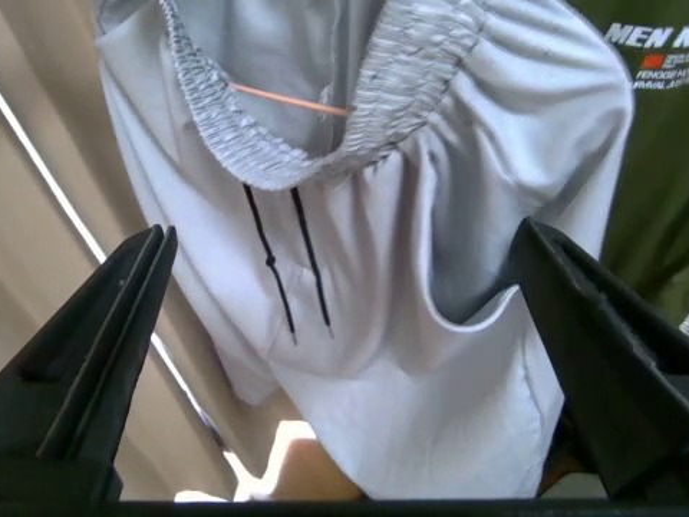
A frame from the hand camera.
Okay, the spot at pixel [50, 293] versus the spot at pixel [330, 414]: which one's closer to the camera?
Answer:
The spot at pixel [330, 414], it seems.
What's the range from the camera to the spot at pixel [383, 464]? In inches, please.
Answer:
Somewhere near 18.8 inches.
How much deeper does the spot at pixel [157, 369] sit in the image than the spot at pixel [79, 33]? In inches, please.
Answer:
Around 11.7 inches, I think.
